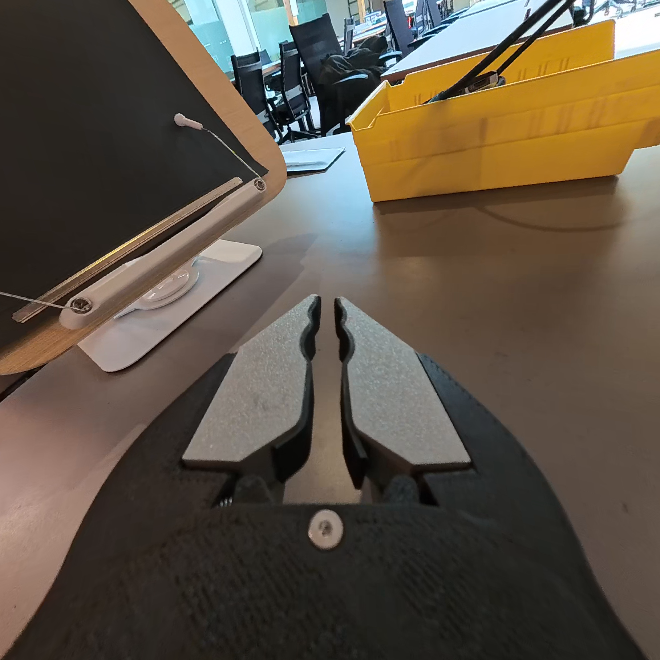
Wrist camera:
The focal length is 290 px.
Is the camera closer to the tilted wooden book stand at (253, 138) than to point (101, 408)? Write 1 for yes and 0 for no.

0

Now find how far the bin at (490, 158) is from point (216, 641). No need to be exact.

~41 centimeters

Find which of point (327, 158) and the bin at (490, 158) lies farther from the camera.

point (327, 158)

